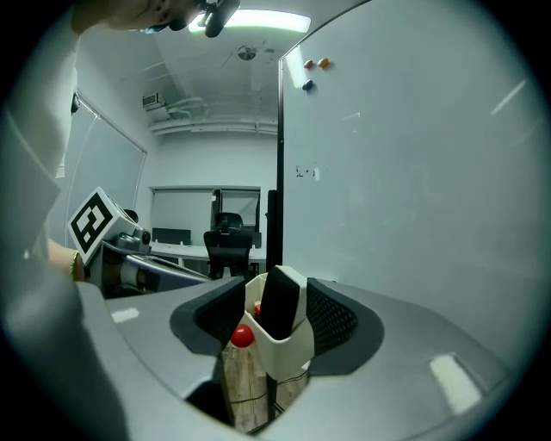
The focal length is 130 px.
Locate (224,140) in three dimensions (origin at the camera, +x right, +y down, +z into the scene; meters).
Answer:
(-0.980, -1.442, 2.157)

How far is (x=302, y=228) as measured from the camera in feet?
0.718

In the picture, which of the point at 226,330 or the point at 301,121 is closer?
the point at 226,330

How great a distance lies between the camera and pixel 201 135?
2.100 metres

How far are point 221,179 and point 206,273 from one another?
1.612 meters

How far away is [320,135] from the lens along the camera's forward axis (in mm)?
198

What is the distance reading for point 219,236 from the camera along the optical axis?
1.266 metres

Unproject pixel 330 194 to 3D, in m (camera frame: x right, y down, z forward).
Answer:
(0.079, -0.034, 0.181)

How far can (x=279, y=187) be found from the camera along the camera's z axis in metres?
0.275

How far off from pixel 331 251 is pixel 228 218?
4.084ft

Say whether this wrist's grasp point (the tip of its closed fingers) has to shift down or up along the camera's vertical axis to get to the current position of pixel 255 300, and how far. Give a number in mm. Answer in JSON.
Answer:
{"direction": "down", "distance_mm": 91}

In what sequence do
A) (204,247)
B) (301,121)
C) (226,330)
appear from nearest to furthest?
(226,330)
(301,121)
(204,247)

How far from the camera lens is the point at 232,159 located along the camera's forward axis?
2.165 metres

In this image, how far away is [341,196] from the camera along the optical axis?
166mm

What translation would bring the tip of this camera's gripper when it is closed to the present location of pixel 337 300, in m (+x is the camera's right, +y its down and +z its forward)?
(0.040, -0.008, -0.047)

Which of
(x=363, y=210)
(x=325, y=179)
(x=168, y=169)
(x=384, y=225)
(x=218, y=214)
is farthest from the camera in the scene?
(x=168, y=169)

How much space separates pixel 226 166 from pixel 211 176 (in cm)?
32.2

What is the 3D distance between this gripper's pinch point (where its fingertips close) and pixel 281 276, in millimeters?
29

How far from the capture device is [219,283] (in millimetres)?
73

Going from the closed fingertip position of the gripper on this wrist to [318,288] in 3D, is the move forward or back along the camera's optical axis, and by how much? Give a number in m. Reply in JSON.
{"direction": "back", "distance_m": 0.030}

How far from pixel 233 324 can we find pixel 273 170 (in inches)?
93.27

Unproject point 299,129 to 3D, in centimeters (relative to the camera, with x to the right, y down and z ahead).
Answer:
(4.8, -18.3, 23.9)

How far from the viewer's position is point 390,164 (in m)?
0.116

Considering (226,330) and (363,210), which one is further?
(363,210)

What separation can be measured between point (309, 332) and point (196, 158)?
275.9 cm

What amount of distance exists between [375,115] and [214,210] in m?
2.420

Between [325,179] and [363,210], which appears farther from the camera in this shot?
[325,179]
